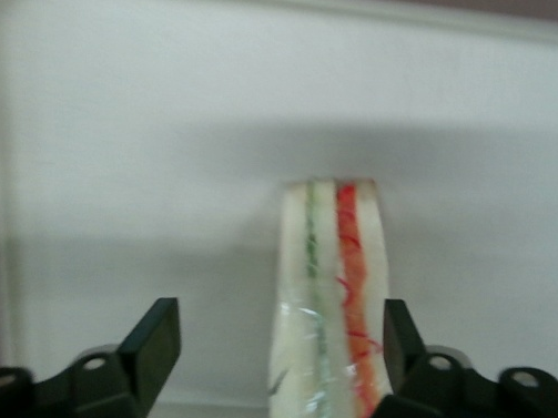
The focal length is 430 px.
If the gripper moves 7 cm in the direction it points, is it still short of the sandwich near (333, 279), or not?
no

Is the gripper's aim off the sandwich near (333, 279) by no more than 5 cm?
yes

